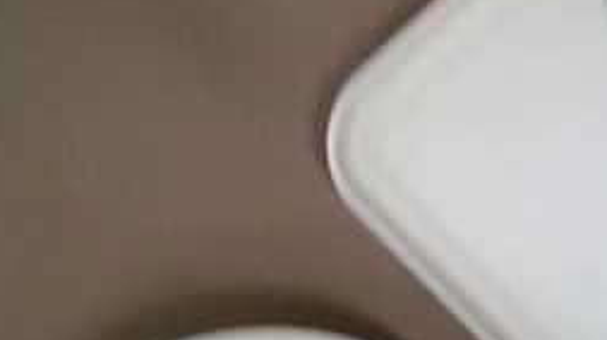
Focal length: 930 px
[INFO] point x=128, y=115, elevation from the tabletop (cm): 0
